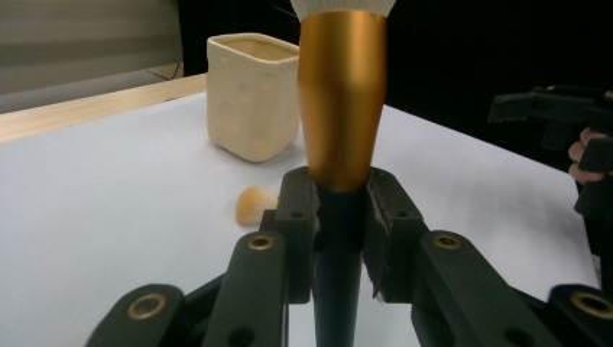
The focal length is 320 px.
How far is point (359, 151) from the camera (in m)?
0.080
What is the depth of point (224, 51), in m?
0.274
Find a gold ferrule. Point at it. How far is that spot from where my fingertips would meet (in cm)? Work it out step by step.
Where the fingertips would meet: at (333, 194), depth: about 11.4 cm
Gold ferrule: at (343, 46), depth: about 7.1 cm
Forward = object depth - fingertip depth = 7.1 - 11.4 = -4.3 cm
Right of the fingertips: about -0.1 cm
Down from the fingertips: about -3.6 cm
Total distance = sqrt(forward^2 + right^2 + down^2) = sqrt((-4.3)^2 + (-0.1)^2 + (-3.6)^2) = 5.6 cm
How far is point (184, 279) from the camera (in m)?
0.206
